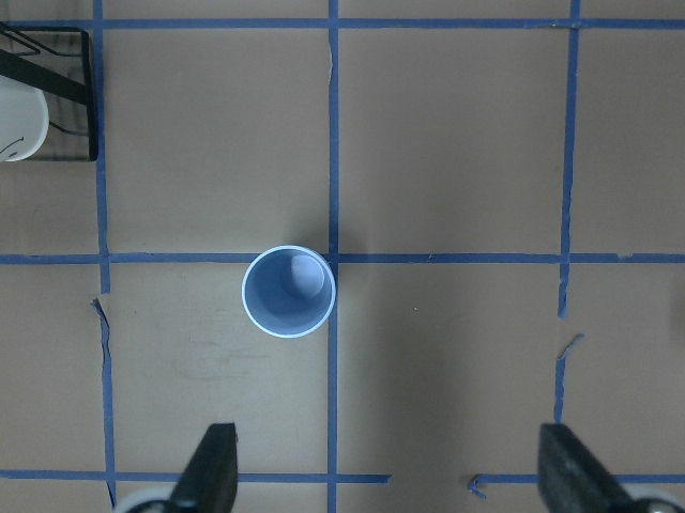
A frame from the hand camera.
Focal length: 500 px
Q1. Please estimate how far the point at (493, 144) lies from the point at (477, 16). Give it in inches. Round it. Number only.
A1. 5

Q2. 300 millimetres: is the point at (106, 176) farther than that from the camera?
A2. yes

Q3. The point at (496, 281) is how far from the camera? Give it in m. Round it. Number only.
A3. 0.53

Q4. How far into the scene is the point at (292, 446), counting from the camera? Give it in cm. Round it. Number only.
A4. 55

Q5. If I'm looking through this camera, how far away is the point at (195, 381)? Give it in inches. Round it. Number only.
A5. 21

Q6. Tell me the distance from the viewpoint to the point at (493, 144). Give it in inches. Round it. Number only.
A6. 20

